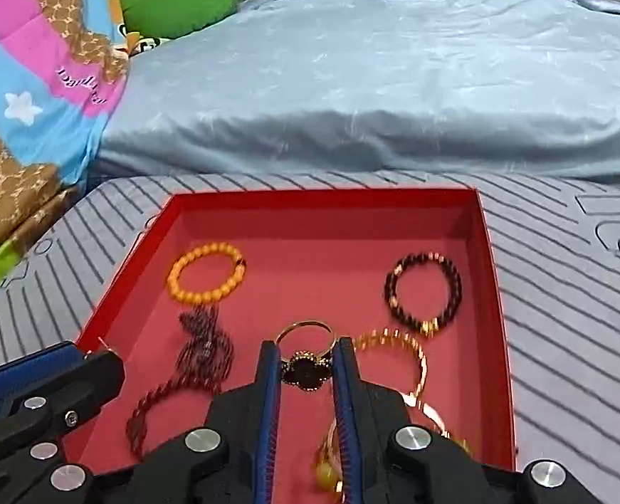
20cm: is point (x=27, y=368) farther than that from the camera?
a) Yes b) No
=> b) No
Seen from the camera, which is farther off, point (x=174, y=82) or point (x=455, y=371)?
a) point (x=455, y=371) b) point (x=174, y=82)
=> b) point (x=174, y=82)
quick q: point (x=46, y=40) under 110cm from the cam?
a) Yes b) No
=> a) Yes
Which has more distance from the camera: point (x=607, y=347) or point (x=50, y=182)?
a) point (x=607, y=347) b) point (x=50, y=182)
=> b) point (x=50, y=182)
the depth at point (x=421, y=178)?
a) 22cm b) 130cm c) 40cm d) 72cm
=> c) 40cm
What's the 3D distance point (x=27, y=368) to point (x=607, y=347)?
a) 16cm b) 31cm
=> b) 31cm
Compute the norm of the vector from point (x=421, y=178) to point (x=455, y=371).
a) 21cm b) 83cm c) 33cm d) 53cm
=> a) 21cm
